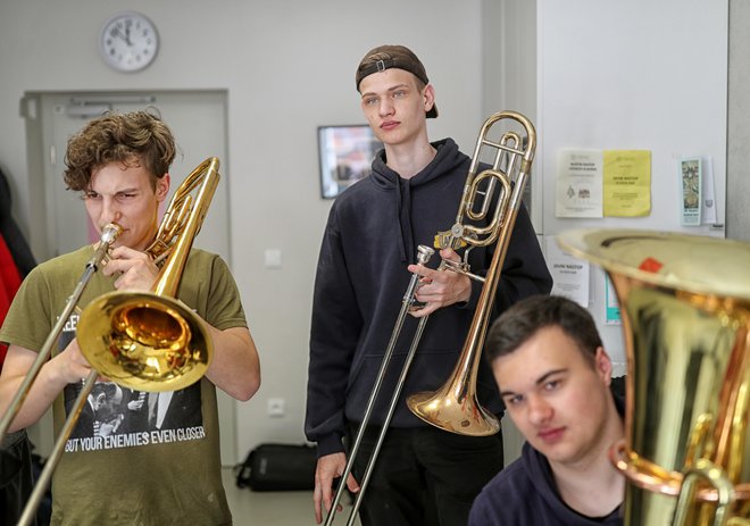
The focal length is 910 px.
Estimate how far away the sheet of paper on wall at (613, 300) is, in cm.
280.9
